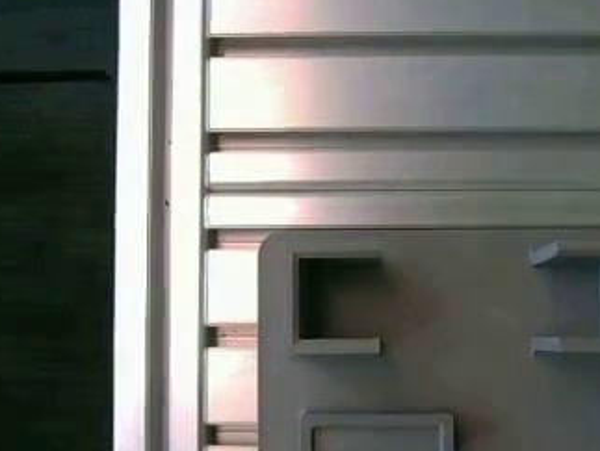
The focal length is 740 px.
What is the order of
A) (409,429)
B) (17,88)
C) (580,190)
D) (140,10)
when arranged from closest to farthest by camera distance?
(409,429)
(580,190)
(140,10)
(17,88)

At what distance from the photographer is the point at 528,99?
0.30 m

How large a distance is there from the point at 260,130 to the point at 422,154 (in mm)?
67

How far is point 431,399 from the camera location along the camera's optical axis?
281 mm

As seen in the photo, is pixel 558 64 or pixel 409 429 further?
pixel 558 64

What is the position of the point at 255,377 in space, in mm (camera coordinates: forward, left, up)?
(293, 18, -61)

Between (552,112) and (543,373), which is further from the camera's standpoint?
(552,112)

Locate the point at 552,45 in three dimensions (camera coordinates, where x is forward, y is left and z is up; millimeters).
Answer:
(303, -103, 73)

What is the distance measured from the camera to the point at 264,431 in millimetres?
284

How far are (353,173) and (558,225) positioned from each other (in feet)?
0.28

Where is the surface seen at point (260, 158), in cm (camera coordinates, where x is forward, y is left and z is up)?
(30.7, 1.6, 2.7)

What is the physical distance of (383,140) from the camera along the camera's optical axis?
30.5 cm

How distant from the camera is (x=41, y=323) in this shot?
1.15 m

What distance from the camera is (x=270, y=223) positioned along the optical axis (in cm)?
30.3

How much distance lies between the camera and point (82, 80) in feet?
3.92

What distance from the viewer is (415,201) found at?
0.30m

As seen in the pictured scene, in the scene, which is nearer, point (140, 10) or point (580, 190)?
point (580, 190)

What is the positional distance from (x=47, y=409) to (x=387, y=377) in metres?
0.97

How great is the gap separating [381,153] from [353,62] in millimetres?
39

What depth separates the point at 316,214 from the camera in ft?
0.99

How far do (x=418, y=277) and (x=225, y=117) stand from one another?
10.3cm

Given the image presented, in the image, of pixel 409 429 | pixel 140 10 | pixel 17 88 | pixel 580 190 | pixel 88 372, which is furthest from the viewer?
pixel 17 88

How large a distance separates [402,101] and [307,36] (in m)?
0.05
